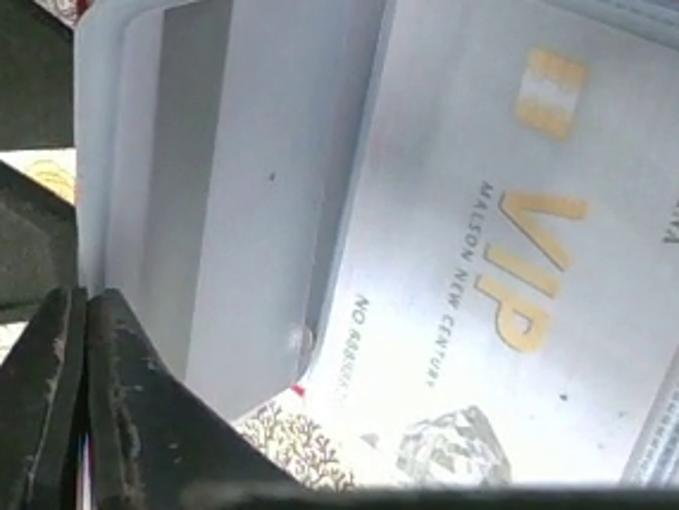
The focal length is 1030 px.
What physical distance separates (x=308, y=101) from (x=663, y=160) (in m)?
0.049

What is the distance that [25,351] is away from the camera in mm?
110

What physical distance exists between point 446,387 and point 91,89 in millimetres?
84

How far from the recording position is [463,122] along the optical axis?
0.159 metres

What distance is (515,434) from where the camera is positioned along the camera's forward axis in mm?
173

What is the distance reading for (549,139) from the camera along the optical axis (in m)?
0.150

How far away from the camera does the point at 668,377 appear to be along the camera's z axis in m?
0.151

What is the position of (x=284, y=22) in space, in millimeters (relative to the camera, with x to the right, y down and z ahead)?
(-8, -33, 147)

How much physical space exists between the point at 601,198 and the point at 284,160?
0.150 feet

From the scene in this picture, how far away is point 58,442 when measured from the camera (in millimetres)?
88

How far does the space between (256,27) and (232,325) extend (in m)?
0.055

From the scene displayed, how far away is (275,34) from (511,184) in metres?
0.040

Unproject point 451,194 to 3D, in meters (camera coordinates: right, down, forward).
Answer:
(0.016, -0.009, 0.164)

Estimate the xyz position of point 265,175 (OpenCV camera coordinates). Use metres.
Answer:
(-0.012, -0.012, 0.161)

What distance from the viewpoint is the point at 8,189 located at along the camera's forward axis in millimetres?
149

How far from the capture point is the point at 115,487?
0.077m

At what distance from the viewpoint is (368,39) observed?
16.2cm
